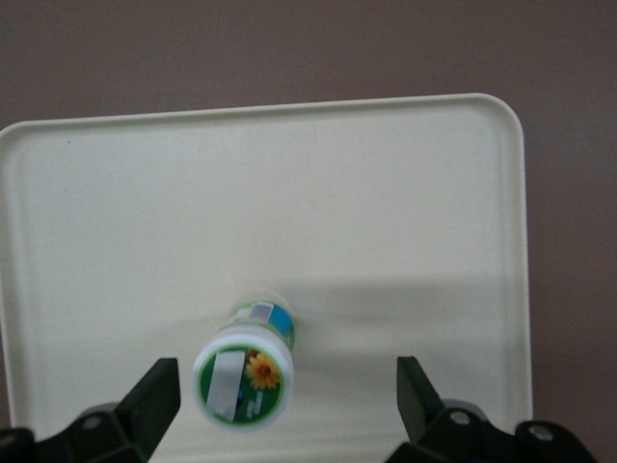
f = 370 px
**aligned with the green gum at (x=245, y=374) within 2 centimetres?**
No

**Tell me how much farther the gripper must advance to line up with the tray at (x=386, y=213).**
~13.0 centimetres

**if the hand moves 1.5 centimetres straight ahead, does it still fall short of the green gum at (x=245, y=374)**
Yes

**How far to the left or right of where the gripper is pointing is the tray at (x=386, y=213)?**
Right: 6.3 centimetres

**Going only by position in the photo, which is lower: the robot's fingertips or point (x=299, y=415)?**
Point (x=299, y=415)

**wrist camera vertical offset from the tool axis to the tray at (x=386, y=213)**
Up: 5.1 centimetres

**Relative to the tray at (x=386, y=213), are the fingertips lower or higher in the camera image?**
Lower

